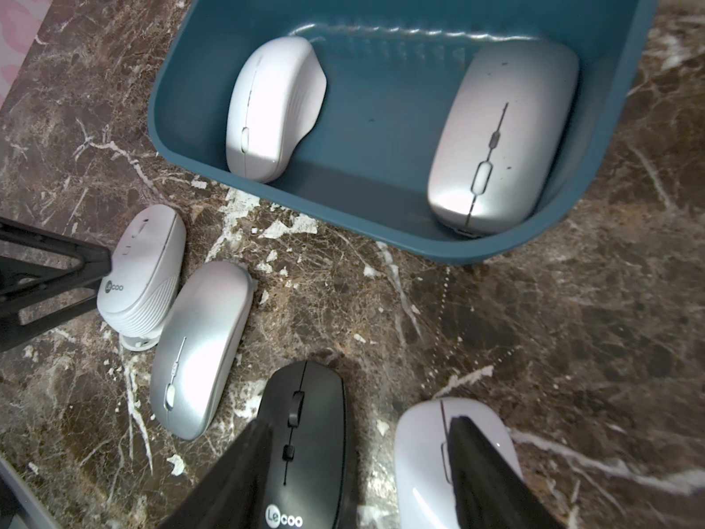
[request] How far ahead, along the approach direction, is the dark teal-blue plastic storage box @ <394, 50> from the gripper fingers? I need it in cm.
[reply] 19 centimeters
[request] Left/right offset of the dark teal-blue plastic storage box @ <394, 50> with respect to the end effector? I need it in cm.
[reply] Right: 3 centimeters
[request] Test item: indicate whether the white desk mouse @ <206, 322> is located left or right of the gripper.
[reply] Left
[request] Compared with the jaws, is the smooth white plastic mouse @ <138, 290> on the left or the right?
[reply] Left
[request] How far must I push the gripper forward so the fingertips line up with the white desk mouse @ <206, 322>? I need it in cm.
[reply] 9 centimeters
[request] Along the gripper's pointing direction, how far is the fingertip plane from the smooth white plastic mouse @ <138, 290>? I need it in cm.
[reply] 12 centimeters
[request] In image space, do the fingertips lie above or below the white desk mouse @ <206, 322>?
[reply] Below
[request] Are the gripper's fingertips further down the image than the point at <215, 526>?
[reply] No
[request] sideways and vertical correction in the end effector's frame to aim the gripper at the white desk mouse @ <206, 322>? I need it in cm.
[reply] Left: 10 centimeters, down: 3 centimeters
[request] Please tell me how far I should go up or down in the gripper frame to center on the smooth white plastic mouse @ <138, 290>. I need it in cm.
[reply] Down: 2 centimeters
